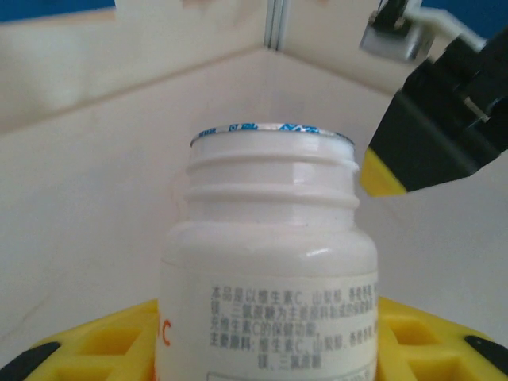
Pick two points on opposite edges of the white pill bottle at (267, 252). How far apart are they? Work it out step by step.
Actual size ≈ 4.2 cm
Endpoints: (165, 252), (375, 252)
Apparent size = 375 - 165 = 210 px
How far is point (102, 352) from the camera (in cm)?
6.7
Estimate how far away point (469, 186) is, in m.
0.435
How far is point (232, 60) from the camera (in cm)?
68.9
